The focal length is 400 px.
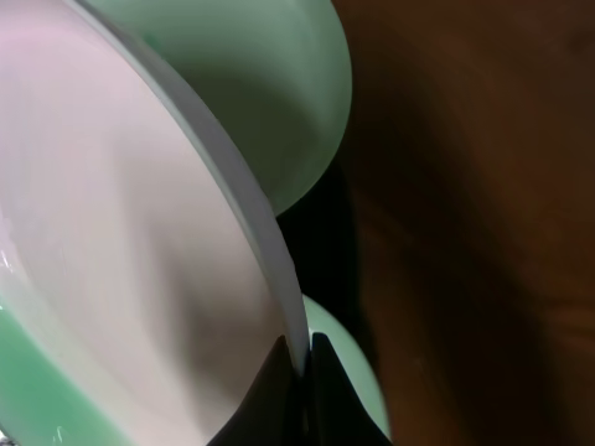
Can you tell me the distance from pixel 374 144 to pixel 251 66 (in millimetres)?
106

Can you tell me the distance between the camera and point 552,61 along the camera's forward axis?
0.356 m

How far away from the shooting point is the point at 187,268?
0.394 ft

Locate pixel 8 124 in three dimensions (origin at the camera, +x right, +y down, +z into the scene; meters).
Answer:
(-0.096, -0.033, 0.132)

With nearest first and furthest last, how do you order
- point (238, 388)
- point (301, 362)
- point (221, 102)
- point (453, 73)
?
point (301, 362)
point (238, 388)
point (221, 102)
point (453, 73)

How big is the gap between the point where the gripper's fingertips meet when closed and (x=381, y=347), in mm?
201

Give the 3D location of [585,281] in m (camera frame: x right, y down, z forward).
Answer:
(0.242, 0.049, 0.335)

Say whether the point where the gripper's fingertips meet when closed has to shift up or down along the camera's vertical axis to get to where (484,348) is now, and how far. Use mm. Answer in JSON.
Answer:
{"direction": "down", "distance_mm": 60}

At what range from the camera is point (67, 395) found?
6.44 inches

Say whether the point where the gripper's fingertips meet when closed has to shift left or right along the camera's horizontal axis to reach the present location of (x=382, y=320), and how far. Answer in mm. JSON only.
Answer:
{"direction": "right", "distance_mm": 60}

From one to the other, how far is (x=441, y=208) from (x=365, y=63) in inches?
4.92

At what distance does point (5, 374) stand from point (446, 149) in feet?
1.004

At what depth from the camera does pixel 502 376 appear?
30.2cm

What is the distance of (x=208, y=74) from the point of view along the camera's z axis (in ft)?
0.834

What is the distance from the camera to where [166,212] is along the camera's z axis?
11.7cm

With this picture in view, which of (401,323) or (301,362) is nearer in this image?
(301,362)

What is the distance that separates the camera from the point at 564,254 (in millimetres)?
332

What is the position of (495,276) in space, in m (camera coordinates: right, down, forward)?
(0.154, 0.042, 0.312)

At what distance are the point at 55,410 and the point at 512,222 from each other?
32.5 cm

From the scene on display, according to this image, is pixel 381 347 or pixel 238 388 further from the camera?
pixel 381 347

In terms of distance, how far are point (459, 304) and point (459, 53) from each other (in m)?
0.203

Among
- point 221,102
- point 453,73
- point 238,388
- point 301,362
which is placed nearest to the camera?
point 301,362

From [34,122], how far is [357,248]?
208mm

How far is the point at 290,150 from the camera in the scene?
0.256 meters

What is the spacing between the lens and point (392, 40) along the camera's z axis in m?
0.314

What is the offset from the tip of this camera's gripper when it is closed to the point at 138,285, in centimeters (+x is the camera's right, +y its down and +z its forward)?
(-5.2, -1.4, 3.8)

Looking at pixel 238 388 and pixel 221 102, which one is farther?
pixel 221 102
